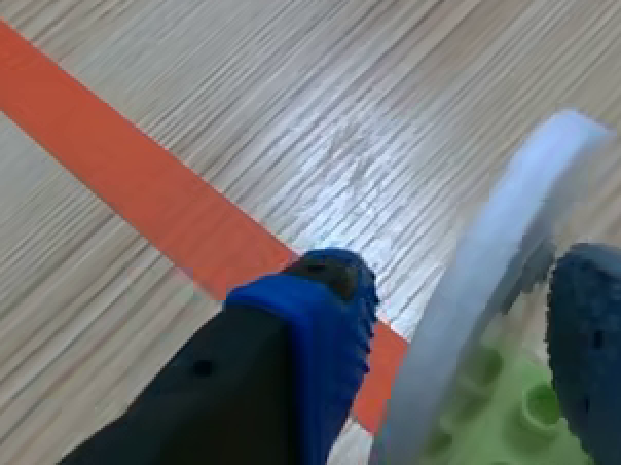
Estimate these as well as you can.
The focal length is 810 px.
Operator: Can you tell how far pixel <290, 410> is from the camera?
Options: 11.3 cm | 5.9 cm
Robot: 11.3 cm
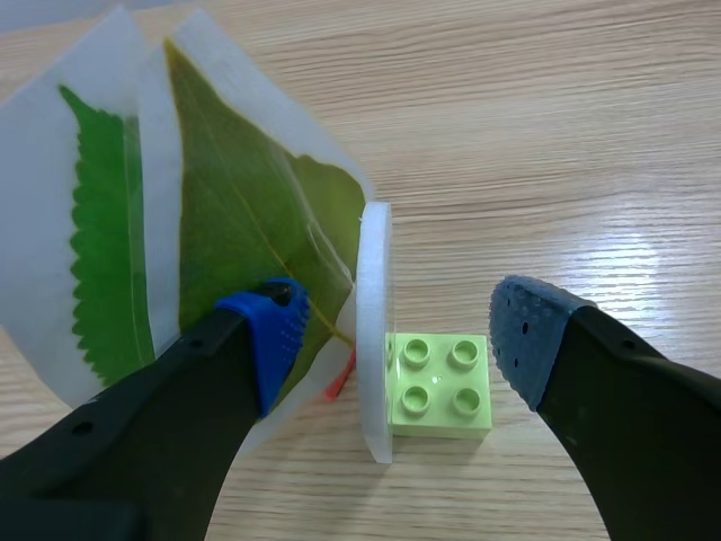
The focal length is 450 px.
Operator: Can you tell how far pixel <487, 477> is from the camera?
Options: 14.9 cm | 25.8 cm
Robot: 14.9 cm
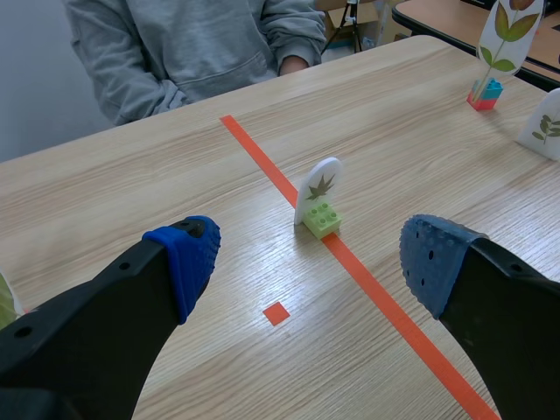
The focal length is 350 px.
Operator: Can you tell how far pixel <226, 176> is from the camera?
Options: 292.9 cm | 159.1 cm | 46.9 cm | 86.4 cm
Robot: 46.9 cm
